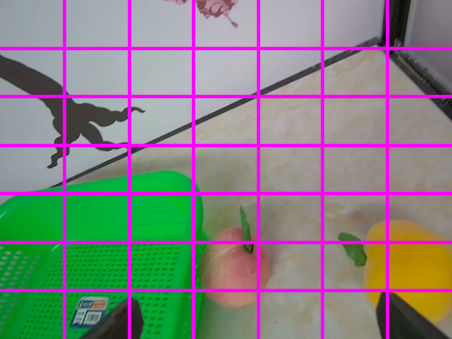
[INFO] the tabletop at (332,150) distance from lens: 35.1cm
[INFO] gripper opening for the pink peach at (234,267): 7.2cm
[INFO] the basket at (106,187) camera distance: 31.7cm
